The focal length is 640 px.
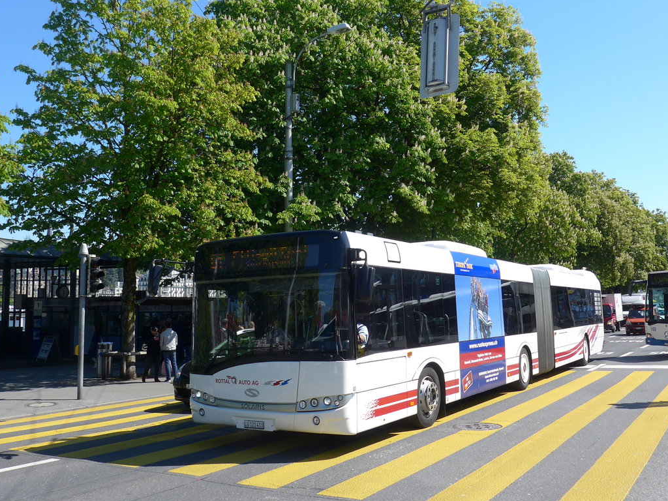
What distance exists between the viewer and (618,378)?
16.7 metres

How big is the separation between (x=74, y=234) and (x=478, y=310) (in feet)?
36.6

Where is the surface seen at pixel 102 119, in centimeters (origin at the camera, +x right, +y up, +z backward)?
(-618, 349, -1717)

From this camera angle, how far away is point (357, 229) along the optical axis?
892 inches

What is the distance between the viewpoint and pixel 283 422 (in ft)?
27.1

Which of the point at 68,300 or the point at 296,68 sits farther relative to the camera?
the point at 68,300

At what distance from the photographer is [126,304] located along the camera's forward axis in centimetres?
1867

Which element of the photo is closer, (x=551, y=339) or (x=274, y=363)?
(x=274, y=363)

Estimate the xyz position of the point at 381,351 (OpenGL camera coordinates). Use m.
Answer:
(0.67, -1.41, -8.95)

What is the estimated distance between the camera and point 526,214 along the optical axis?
29.3 m

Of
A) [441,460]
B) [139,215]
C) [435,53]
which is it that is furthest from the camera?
[139,215]

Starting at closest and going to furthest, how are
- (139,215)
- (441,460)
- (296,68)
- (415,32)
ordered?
(441,460) < (139,215) < (296,68) < (415,32)

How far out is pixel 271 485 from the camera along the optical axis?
6920 millimetres

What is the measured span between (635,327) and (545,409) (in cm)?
3665

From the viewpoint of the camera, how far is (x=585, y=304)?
21.1 meters

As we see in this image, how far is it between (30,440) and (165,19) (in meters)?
11.6

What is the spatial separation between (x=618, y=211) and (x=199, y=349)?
2076 inches

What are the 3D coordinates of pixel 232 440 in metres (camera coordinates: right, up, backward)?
(-1.53, -2.87, -9.70)

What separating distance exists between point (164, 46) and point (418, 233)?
11.2 metres

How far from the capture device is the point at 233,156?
18.0 m

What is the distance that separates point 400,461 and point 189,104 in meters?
12.0

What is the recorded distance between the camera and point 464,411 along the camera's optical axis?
11.8 metres

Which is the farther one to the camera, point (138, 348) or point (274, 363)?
point (138, 348)
